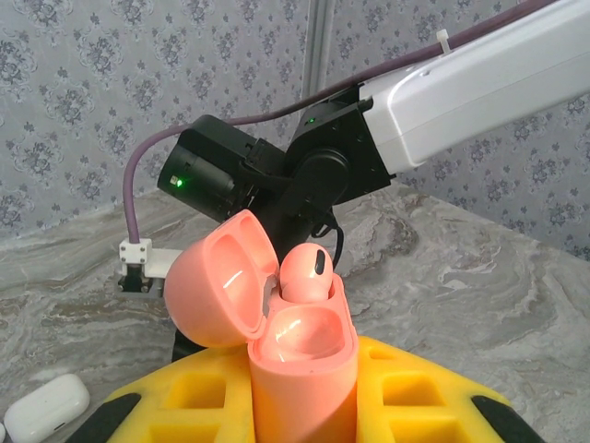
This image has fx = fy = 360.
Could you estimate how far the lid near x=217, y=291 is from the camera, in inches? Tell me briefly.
The lid near x=217, y=291 sits 2.4 inches from the camera.
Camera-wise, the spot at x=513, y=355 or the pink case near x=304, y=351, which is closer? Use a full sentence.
In the comparison between the spot at x=513, y=355 and the pink case near x=304, y=351, the closer to the camera is the pink case near x=304, y=351.
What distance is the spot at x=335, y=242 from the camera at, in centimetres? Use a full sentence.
Relative to the camera, the spot at x=335, y=242 sits at a depth of 57.9 centimetres.
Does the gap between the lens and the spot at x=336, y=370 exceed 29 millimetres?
yes
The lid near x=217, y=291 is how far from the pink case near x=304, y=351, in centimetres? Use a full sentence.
In the real scene, the pink case near x=304, y=351 and the lid near x=217, y=291 are separated by 2.5 centimetres, point to point.
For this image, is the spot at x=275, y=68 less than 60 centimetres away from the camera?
no
